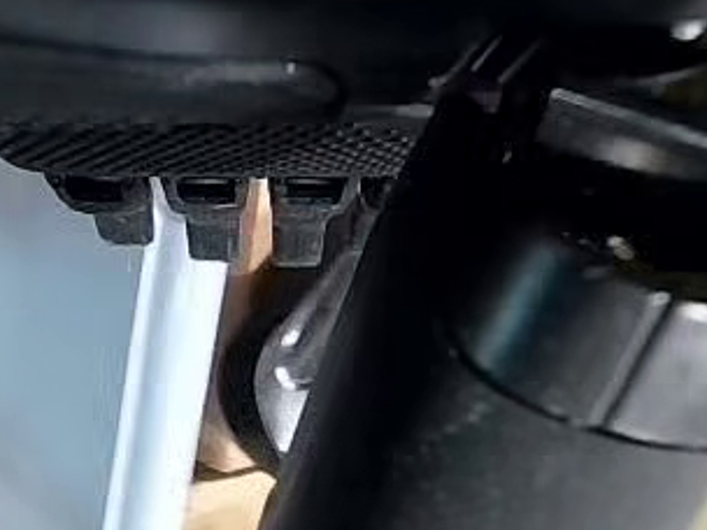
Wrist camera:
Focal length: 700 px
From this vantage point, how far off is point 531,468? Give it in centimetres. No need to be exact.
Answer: 8
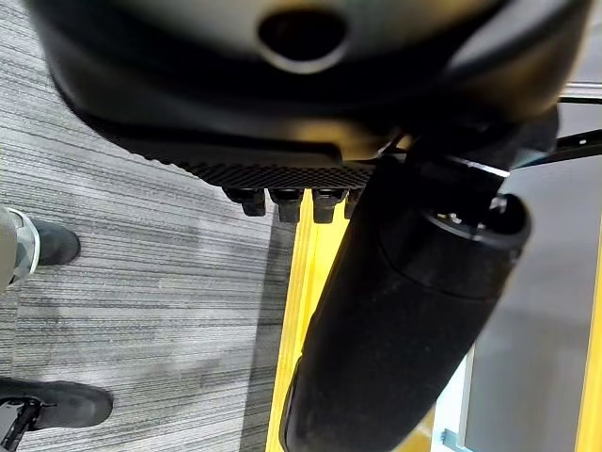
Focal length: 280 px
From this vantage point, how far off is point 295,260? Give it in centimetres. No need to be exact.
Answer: 55
